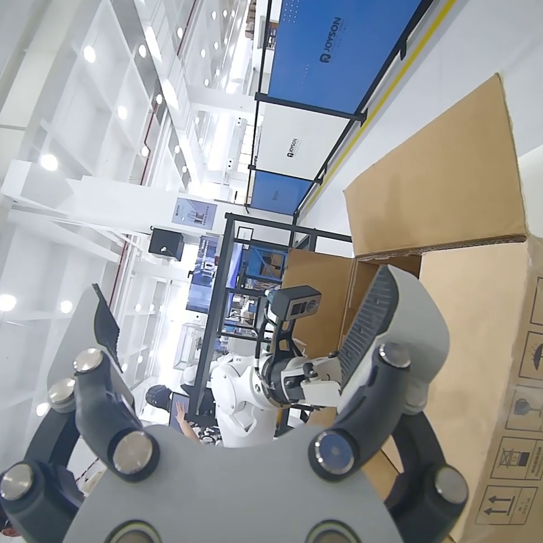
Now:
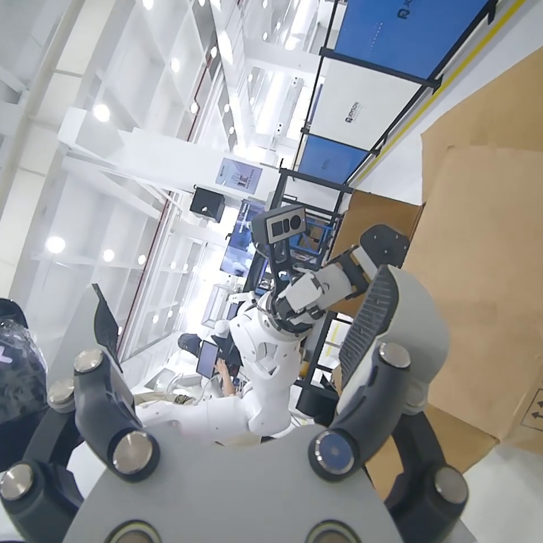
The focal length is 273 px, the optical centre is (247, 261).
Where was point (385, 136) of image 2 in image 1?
[325, 166]
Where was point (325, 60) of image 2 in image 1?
[261, 104]
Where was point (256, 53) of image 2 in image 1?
[200, 98]
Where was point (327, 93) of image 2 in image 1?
[266, 132]
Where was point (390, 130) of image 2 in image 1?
[328, 160]
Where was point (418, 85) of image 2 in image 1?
[347, 120]
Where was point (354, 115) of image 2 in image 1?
[294, 150]
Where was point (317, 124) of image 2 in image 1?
[262, 161]
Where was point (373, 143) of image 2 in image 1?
[316, 173]
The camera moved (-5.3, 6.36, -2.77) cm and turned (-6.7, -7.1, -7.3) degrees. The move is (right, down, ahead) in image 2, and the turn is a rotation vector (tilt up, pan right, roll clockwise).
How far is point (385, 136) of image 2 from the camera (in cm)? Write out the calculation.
Same point in image 1: (325, 166)
Lens distortion: too large to triangulate
Estimated depth ≈ 349.0 cm
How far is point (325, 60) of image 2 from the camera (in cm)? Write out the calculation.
Same point in image 1: (261, 104)
Lens distortion: too large to triangulate
Estimated depth ≈ 269.8 cm
